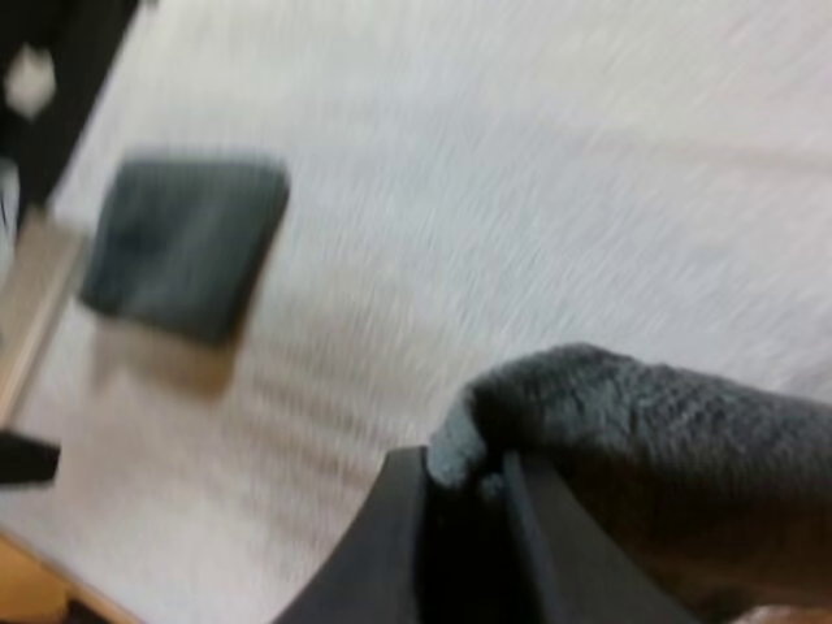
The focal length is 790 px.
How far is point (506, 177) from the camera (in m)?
0.515
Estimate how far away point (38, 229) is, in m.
0.683
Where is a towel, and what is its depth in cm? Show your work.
Position in the image: (186, 226)
Opposite edges: (159, 326), (207, 161)
Apparent size = √((207 − 159)² + (326 − 161)²) = 172 px
Actual size ≈ 12.9 cm
Distance from the camera = focal length × actual size ÷ apparent size = 790 × 12.9 ÷ 172 = 59.2 cm
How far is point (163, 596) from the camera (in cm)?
54.6
